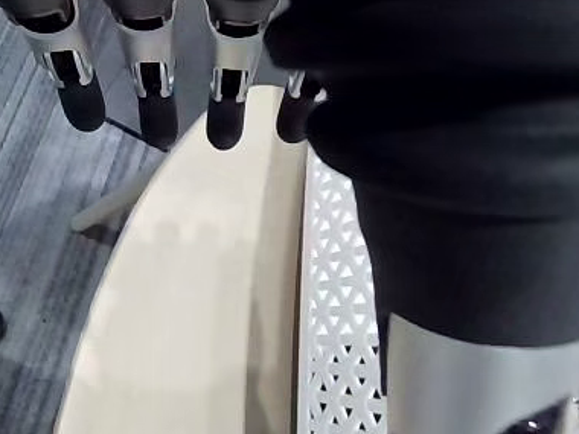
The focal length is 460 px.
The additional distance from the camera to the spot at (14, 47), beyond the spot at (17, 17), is 46.6 centimeters.
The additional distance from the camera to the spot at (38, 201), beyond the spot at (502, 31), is 51.3 centimeters.
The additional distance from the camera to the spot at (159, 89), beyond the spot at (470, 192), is 11.2 centimeters.
